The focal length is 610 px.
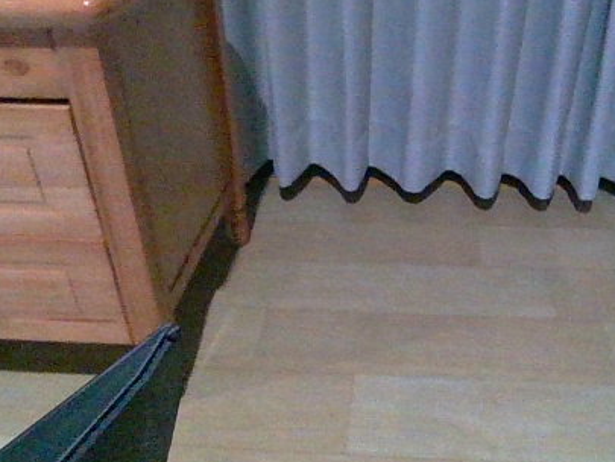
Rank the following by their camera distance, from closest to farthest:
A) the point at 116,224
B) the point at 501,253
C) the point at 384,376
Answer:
the point at 116,224, the point at 384,376, the point at 501,253

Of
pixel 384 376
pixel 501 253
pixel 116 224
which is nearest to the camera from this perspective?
pixel 116 224

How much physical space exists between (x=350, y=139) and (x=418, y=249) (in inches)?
8.94

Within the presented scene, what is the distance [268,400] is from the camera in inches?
31.28

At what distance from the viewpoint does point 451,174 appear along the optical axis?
1.232 meters

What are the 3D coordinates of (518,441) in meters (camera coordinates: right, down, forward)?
(0.254, 0.253, 0.708)

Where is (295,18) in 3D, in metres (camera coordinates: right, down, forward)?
(-0.018, -0.336, 0.955)

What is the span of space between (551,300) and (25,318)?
0.726 metres

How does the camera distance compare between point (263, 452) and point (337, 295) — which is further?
point (337, 295)

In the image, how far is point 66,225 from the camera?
0.643 metres

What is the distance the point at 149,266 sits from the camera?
652 mm

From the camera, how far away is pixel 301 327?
90.8 cm

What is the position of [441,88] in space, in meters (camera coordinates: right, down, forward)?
(0.224, -0.238, 0.988)

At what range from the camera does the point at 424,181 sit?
108.2 centimetres

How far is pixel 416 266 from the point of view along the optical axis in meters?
1.011

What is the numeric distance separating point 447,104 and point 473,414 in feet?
1.707

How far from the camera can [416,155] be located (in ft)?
3.418

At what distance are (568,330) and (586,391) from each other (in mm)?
118

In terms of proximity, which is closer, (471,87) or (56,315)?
(56,315)

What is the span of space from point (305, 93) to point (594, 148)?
50.7cm

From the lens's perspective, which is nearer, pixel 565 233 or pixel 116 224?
pixel 116 224

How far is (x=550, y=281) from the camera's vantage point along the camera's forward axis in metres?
0.956

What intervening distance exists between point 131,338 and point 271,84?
481 millimetres
